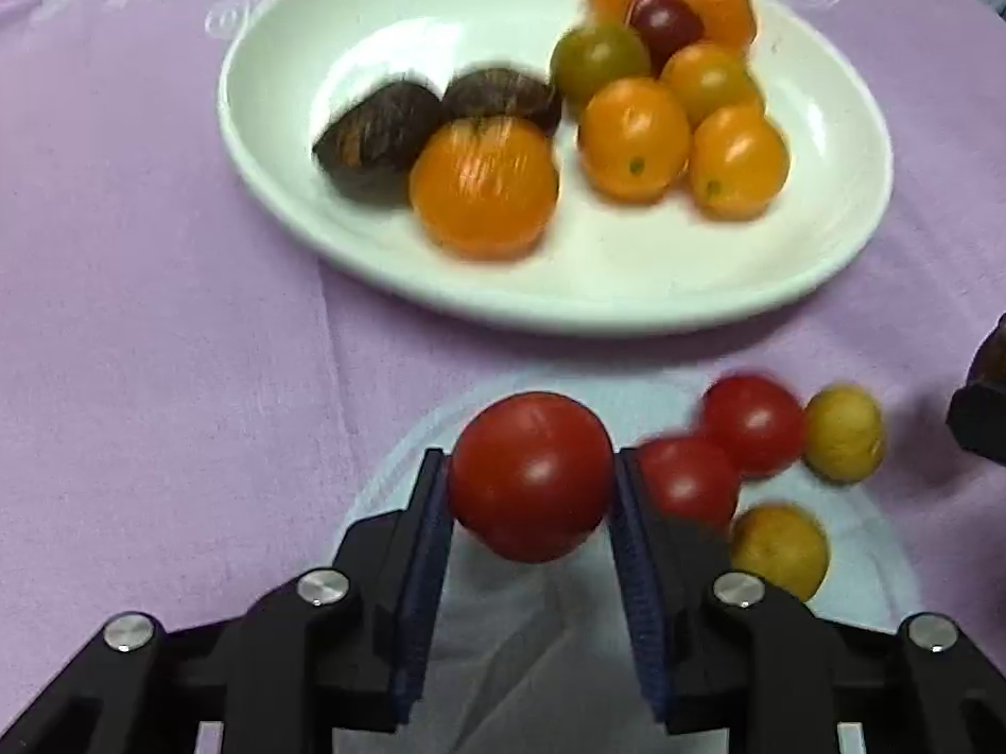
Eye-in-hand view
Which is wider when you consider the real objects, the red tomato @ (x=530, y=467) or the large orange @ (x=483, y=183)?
The large orange.
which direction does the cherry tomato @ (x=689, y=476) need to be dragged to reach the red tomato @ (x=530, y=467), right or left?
Left.
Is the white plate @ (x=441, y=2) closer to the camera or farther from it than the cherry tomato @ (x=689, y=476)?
Farther.
